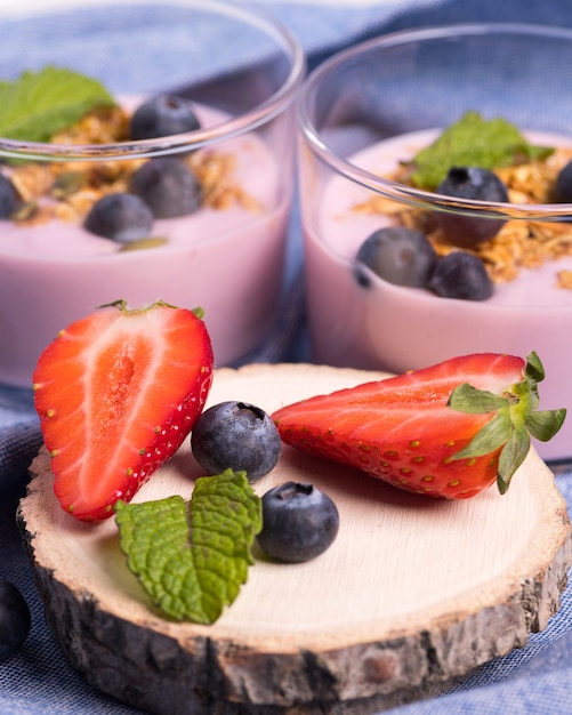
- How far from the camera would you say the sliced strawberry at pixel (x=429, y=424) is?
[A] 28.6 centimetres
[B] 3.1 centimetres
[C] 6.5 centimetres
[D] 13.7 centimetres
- [A] 28.6 centimetres
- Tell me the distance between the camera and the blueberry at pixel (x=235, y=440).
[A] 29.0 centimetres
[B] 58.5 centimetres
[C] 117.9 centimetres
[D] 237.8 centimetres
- [A] 29.0 centimetres
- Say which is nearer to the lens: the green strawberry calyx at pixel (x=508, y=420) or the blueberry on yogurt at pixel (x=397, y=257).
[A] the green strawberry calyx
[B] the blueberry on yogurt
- [A] the green strawberry calyx
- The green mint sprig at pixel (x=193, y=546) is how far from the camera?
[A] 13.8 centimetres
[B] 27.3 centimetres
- [B] 27.3 centimetres
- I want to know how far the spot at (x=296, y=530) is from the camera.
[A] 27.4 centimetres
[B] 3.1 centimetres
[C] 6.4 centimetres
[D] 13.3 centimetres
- [A] 27.4 centimetres
